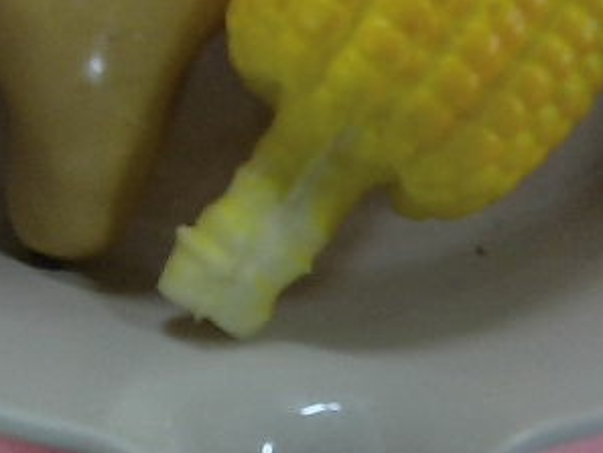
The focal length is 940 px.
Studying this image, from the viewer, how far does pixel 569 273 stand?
0.481ft

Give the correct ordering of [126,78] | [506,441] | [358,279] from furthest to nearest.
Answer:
[358,279], [126,78], [506,441]

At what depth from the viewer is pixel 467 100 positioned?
0.421ft

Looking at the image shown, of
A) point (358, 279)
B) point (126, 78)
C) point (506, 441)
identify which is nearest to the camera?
point (506, 441)

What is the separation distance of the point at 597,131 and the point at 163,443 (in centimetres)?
9.5

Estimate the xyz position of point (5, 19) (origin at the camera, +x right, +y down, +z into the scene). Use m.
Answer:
(-0.041, -0.029, 0.133)

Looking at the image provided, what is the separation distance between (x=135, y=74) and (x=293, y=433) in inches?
2.17

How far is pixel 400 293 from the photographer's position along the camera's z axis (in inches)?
6.00

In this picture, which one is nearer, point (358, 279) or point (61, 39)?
point (61, 39)

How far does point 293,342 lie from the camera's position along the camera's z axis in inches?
5.57

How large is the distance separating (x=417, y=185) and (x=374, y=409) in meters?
0.031

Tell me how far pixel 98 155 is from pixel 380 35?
0.143ft

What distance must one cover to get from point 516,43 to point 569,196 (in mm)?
40

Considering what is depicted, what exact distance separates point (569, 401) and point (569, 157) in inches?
2.30

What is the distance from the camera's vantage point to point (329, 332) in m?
0.145

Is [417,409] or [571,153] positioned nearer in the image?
[417,409]

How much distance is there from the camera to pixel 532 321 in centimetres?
13.9

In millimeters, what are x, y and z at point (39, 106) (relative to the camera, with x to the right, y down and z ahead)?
(-38, -17, 135)

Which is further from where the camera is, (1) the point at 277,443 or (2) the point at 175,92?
(2) the point at 175,92

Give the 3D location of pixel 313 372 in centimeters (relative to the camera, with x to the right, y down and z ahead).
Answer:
(0.2, 2.1, 13.4)

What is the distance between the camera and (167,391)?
0.123 meters

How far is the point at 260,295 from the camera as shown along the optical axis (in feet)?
0.441

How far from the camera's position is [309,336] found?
0.143 m
